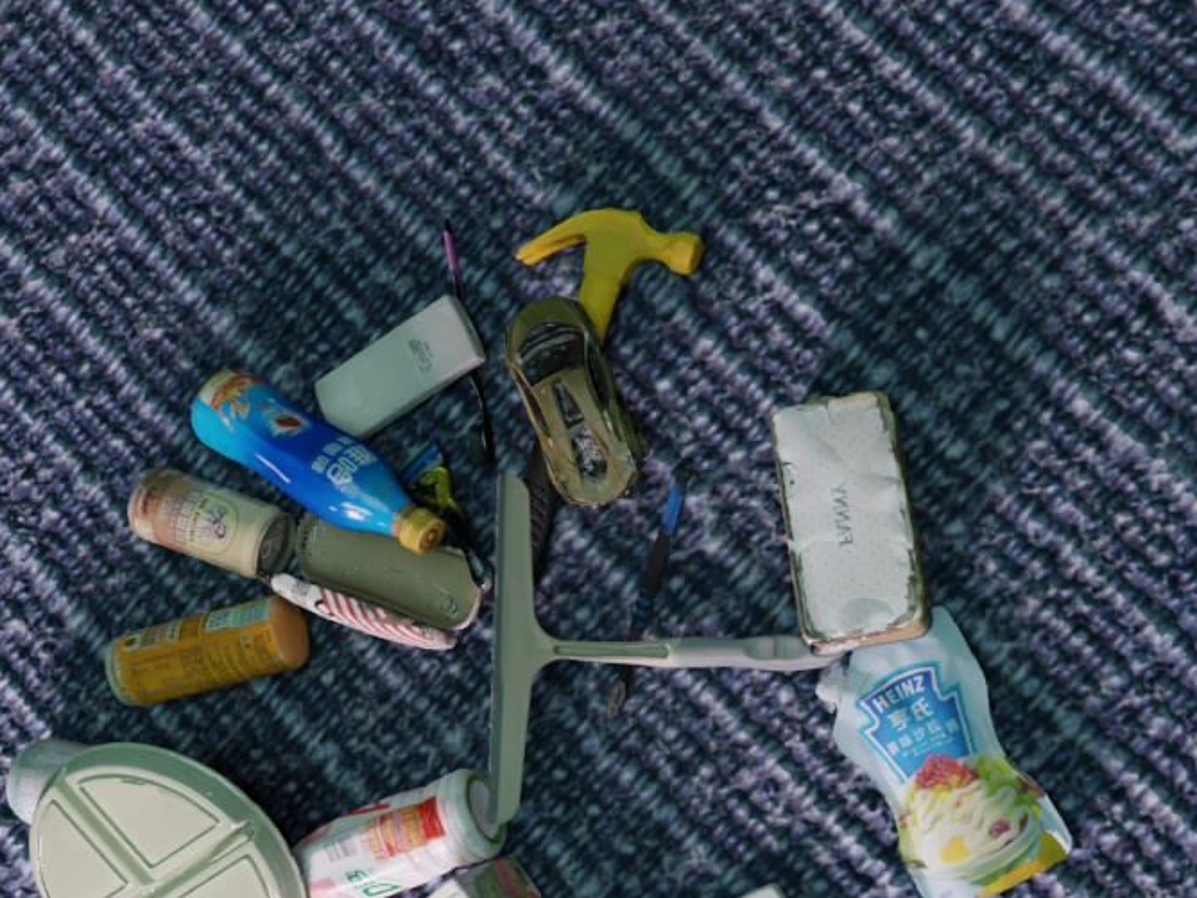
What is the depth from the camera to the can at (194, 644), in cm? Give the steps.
Edges: (106, 678), (309, 628)
True size parallel to the image plane ≈ 15.8 cm
Apparent size = √((309 - 106)² + (678 - 628)²) = 209 px
Focal length ≈ 1640 px
Depth = focal length · true size / apparent size = 1640 · 15.8 / 209 = 124.0 cm
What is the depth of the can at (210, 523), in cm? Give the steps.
Edges: (131, 494), (290, 552)
True size parallel to the image plane ≈ 12.8 cm
Apparent size = √((290 - 131)² + (552 - 494)²) = 169 px
Depth = focal length · true size / apparent size = 1640 · 12.8 / 169 = 124.2 cm
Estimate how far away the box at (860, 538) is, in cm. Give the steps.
Edges: (822, 398), (870, 645)
True size parallel to the image plane ≈ 17.0 cm
Apparent size = √((870 - 822)² + (645 - 398)²) = 252 px
Depth = focal length · true size / apparent size = 1640 · 17.0 / 252 = 110.6 cm
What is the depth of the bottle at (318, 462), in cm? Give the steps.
Edges: (199, 389), (440, 545)
True size parallel to the image plane ≈ 21.0 cm
Apparent size = √((440 - 199)² + (545 - 389)²) = 287 px
Depth = focal length · true size / apparent size = 1640 · 21.0 / 287 = 120.0 cm
